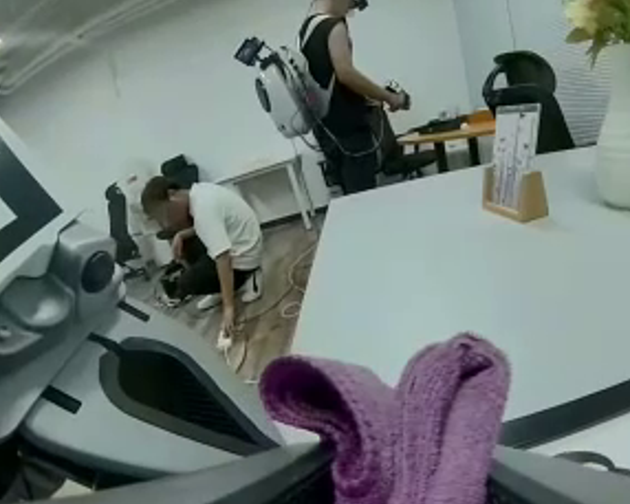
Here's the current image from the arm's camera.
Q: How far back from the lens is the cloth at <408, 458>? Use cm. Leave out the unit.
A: 7.3
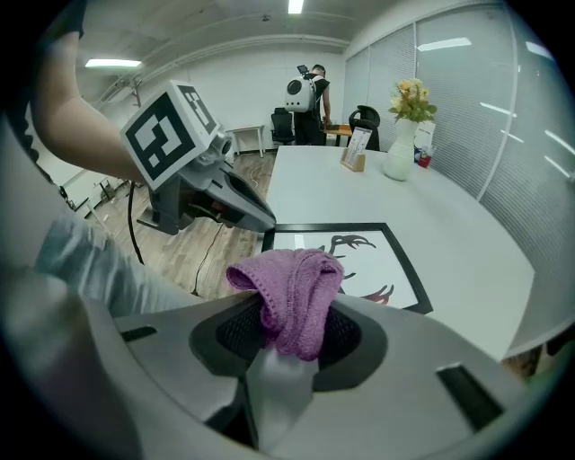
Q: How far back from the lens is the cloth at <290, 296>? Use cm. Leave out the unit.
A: 7.8
